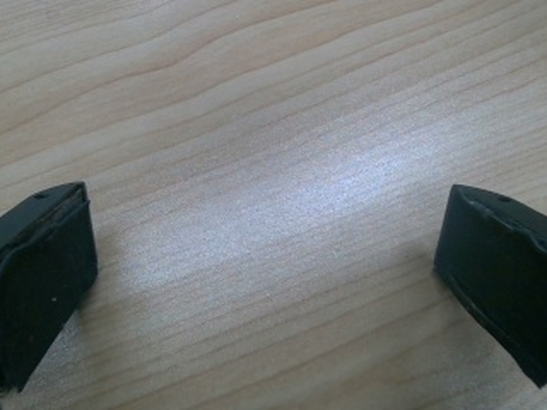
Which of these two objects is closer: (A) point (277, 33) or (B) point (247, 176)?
(B) point (247, 176)

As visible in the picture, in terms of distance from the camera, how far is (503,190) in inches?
4.82

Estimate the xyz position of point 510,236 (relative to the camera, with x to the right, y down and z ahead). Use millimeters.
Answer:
(44, 6, 73)

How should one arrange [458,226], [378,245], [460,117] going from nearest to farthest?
[458,226]
[378,245]
[460,117]

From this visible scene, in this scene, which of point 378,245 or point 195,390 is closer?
point 195,390

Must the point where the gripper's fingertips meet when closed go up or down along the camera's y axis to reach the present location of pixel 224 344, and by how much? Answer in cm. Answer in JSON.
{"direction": "down", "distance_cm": 3.4}

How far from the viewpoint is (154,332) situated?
0.09 meters

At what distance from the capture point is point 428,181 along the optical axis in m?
0.12

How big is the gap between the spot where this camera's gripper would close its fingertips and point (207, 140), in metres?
0.03

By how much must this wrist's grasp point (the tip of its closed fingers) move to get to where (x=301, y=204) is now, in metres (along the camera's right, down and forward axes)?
(0.008, -0.002, 0.000)

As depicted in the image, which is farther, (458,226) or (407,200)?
(407,200)

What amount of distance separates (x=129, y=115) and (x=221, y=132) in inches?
1.20

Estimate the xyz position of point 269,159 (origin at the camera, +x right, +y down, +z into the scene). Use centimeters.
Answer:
(-0.2, -1.4, 11.6)

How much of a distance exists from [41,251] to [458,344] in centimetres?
10.4

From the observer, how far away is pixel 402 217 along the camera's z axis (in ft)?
0.38

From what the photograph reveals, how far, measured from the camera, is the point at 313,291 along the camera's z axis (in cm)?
10.3

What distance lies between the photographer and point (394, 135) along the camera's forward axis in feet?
0.41

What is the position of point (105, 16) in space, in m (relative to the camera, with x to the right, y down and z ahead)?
(-0.062, -0.069, 0.131)

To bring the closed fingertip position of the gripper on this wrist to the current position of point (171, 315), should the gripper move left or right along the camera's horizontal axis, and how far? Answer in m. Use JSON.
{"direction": "left", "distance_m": 0.027}

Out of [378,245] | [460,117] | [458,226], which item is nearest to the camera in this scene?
[458,226]

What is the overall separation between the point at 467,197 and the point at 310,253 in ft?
0.14

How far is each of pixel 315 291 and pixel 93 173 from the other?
74 mm

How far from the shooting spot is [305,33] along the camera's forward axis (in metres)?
0.14

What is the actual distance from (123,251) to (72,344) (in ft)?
0.09

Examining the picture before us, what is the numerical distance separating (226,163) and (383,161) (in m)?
0.05

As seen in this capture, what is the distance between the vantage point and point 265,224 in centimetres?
10.8

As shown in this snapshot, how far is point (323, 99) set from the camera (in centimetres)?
12.7
